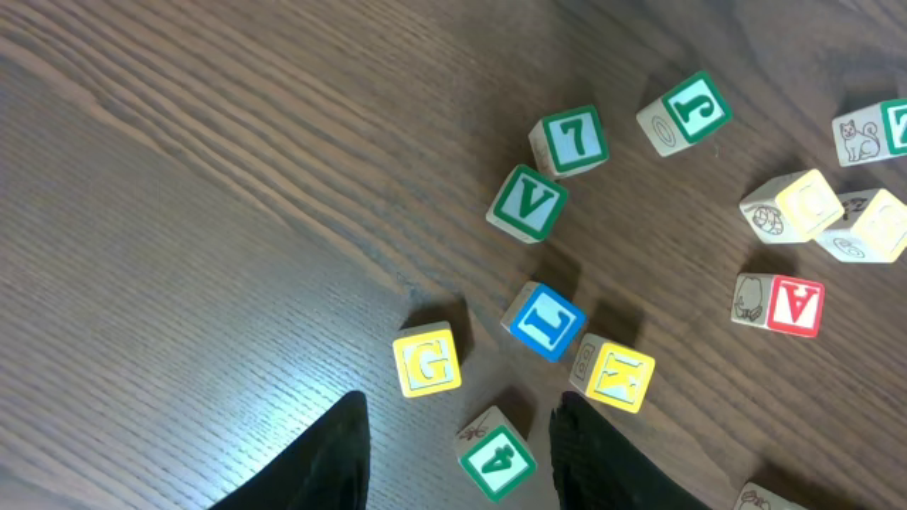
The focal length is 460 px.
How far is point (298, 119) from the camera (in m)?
0.26
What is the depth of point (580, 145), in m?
0.23
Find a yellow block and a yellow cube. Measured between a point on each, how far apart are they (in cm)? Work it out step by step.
Yellow block: pixel (625, 367), depth ≈ 23.6 cm
Yellow cube: pixel (423, 344), depth ≈ 23.0 cm
Difference across the image ≈ 10.4 cm
Depth difference = 23.6 − 23.0 = 0.6 cm
Straight-line distance = √(difference across the image² + depth difference²) = √(10.4² + 0.6²) = 10.4 cm
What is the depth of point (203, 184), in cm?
25.4
